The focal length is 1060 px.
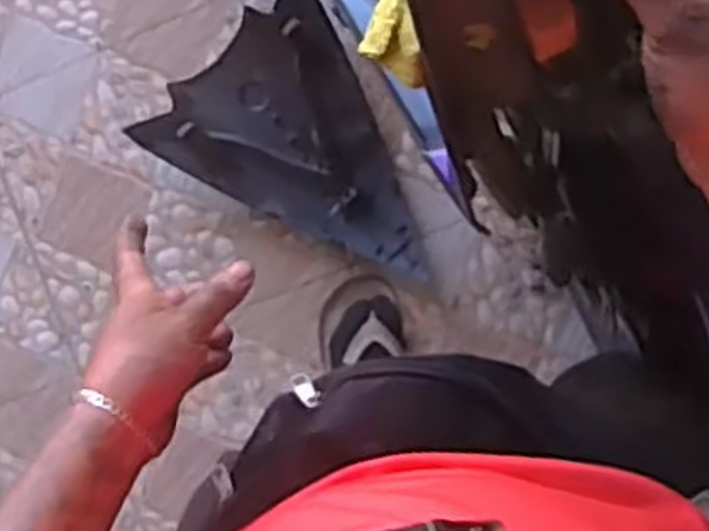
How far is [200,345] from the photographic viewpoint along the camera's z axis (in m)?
0.579

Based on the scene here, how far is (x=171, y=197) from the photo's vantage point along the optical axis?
4.673ft

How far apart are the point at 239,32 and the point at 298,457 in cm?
92.0

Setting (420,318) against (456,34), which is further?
(420,318)

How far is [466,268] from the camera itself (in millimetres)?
1422

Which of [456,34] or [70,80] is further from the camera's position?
[70,80]

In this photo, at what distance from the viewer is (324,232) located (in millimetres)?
1398

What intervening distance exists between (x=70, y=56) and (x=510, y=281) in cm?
67.0

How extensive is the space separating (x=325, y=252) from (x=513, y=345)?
0.278 metres

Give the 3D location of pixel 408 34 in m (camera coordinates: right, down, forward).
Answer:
(0.033, -0.140, 0.643)

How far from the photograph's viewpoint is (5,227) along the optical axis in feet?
4.712

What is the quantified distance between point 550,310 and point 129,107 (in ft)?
2.065

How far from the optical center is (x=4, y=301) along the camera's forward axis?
1440 mm

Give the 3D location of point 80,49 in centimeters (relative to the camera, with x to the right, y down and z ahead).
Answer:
(-37.4, -29.5, 141.9)

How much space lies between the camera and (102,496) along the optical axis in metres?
0.535

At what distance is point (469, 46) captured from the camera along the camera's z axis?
0.636 metres

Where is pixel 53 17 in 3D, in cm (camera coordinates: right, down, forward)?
(-41.1, -33.9, 141.4)

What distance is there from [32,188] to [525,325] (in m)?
0.695

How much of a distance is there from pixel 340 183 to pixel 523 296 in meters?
0.286

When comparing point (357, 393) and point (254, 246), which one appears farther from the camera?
point (254, 246)

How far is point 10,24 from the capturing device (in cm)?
141.7
